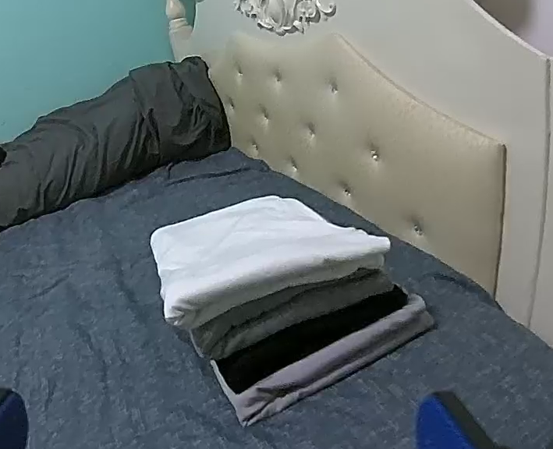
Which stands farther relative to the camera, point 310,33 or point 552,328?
point 310,33

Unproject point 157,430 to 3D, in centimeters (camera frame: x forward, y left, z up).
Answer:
(52.7, 13.8, -24.5)

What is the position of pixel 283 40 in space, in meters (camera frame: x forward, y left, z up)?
(0.911, -0.019, 0.363)

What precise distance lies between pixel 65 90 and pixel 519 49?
1.339 m

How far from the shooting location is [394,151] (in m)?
0.721

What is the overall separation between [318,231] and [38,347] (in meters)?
0.502

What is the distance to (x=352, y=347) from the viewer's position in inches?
21.23

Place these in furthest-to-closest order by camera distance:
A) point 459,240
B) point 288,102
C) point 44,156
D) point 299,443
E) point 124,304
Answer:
point 44,156
point 288,102
point 124,304
point 459,240
point 299,443

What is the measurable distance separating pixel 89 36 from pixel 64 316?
0.988 m

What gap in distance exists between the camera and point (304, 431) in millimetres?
486

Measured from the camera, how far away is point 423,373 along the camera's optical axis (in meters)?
0.517

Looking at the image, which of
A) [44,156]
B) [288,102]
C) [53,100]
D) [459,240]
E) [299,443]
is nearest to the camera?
[299,443]

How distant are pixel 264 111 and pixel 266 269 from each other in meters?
0.655

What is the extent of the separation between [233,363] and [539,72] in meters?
0.473

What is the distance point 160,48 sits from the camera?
1492 millimetres

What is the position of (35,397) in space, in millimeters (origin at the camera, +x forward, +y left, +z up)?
(606, 347, -249)

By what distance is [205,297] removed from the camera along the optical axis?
47.6 centimetres

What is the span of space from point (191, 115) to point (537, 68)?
0.948 meters

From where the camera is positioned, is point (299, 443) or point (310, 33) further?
point (310, 33)

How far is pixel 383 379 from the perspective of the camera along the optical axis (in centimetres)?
52.5

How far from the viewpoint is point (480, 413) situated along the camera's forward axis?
448mm

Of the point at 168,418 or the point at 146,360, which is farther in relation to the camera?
the point at 146,360

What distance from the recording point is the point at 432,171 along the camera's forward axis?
2.162 ft
